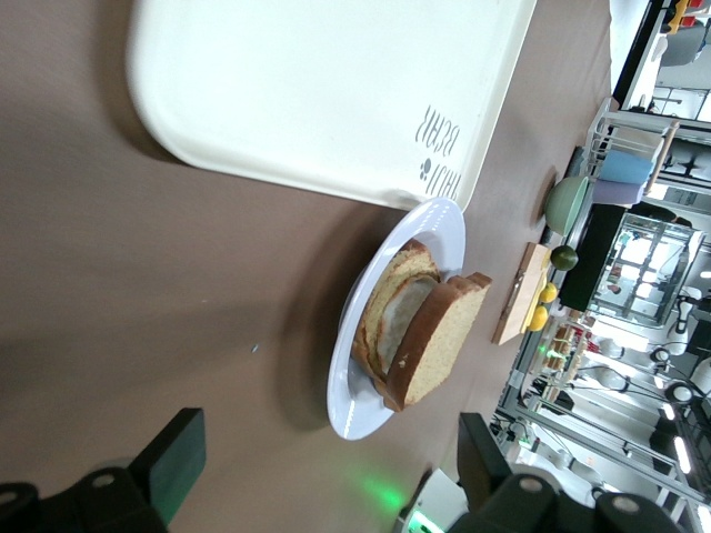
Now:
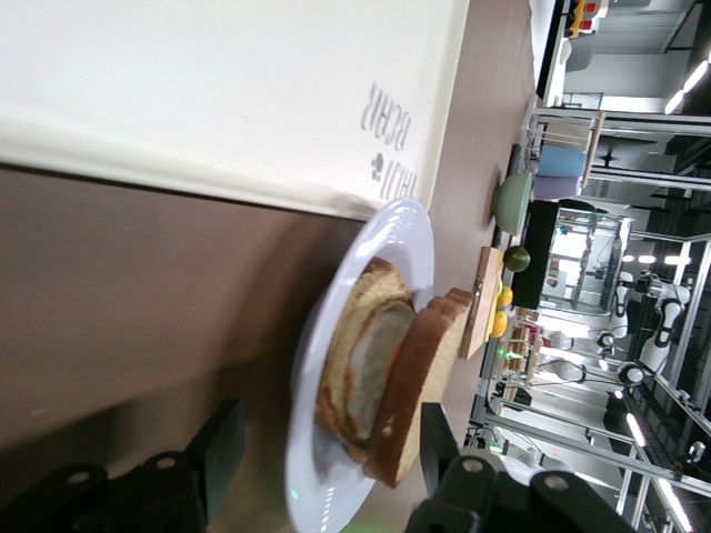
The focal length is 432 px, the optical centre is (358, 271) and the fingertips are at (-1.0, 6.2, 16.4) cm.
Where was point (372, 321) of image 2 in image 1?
[404, 287]
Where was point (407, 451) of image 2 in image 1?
[415, 383]
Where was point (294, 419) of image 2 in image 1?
[338, 347]
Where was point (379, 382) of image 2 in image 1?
[403, 332]
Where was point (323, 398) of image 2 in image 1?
[360, 336]
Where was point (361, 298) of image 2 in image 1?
[397, 268]
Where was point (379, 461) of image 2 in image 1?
[393, 385]
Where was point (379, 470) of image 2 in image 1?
[394, 393]
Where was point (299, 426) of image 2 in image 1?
[340, 352]
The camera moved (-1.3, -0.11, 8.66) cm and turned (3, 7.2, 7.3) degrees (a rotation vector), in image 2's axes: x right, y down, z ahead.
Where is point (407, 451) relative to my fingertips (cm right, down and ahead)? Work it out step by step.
Same point in image 1: (415, 383)
Lens distortion: small
Corrected for the turn = (415, 383) rotated by (-3, -7.2, -7.3) degrees = (376, 401)
Shift in y = 401 − 451 = -50 px
Pixels from centre = 401 − 271 = 130 px
Depth = (focal length × move down − pixels from centre × move ahead) / shift = (432 × (-0.11) − 130 × 8.66) / (-50) = (-47.52 − 1125.8) / (-50) = -1173.32 / (-50) = 23.5 cm
Right of the camera = (x − centre x) × depth / focal length = (407 − 358) × 23.5 / 432 = 2.7 cm
Down from the camera = (y − centre y) × depth / focal length = (451 − 271) × 23.5 / 432 = 9.8 cm
Offset = (right, down, depth) − fingertips = (2.7, 9.8, 23.5) − (-1.0, 6.2, 16.4) = (3.7, 3.6, 7.1) cm
Would closing now pinch that exact spot? no
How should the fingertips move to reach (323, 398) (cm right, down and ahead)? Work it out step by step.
Same point in image 1: (360, 336)
Lens distortion: small
Corrected for the turn = (360, 336) rotated by (-3, -7.2, -7.3) degrees = (315, 362)
Shift in y = 362 − 398 = -36 px
Pixels from centre = 362 − 271 = 91 px
Depth = (focal length × move down − pixels from centre × move ahead) / shift = (432 × (-0.11) − 91 × 8.66) / (-36) = (-47.52 − 788.06) / (-36) = -835.58 / (-36) = 23.2 cm
Right of the camera = (x − centre x) × depth / focal length = (323 − 358) × 23.2 / 432 = -1.9 cm
Down from the camera = (y − centre y) × depth / focal length = (398 − 271) × 23.2 / 432 = 6.8 cm
Offset = (right, down, depth) − fingertips = (-1.9, 6.8, 23.2) − (-1.0, 6.2, 16.4) = (-0.9, 0.6, 6.8) cm
Would closing now pinch that exact spot? no
